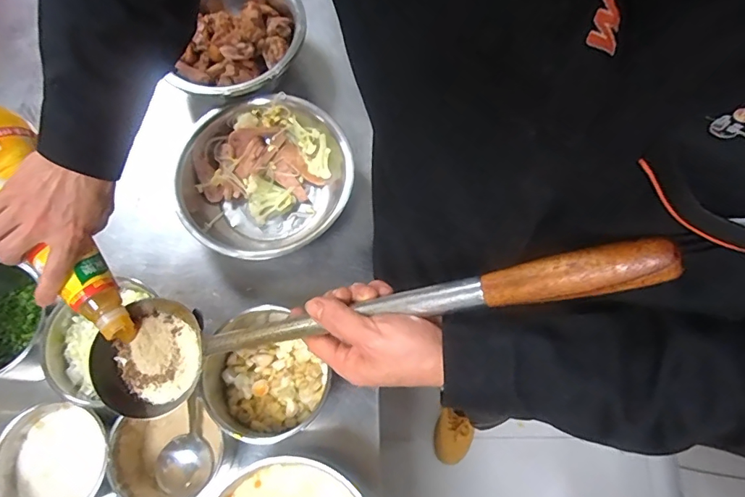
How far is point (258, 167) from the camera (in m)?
0.647
